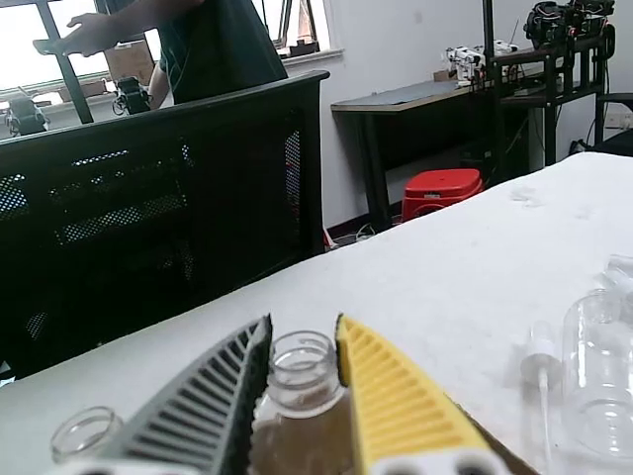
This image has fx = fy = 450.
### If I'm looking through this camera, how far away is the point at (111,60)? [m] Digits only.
1.89

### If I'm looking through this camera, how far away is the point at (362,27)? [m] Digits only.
2.30

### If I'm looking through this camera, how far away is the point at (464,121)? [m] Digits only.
2.47

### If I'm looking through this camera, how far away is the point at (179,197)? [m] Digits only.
0.52

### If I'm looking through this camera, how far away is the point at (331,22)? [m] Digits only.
2.22

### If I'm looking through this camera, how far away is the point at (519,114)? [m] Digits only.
2.23

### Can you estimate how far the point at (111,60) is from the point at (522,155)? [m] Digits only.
2.02

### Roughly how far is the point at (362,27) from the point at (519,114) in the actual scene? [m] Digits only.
0.91

